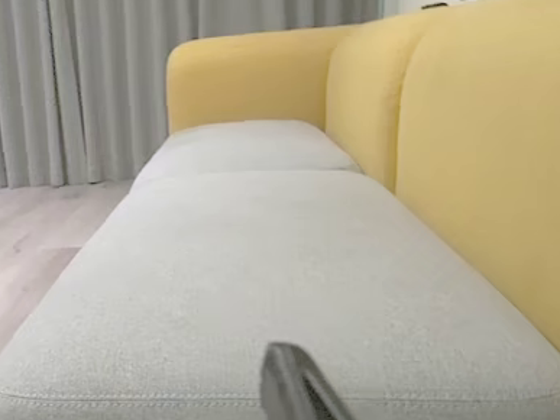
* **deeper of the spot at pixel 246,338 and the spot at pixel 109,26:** The spot at pixel 109,26.
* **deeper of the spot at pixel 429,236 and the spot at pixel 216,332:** The spot at pixel 429,236.
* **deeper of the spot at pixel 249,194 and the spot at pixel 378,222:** The spot at pixel 249,194.
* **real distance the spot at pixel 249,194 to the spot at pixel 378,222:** 29.2 cm.
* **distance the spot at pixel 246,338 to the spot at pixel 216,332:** 3.1 cm.
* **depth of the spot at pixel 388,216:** 117.1 cm.
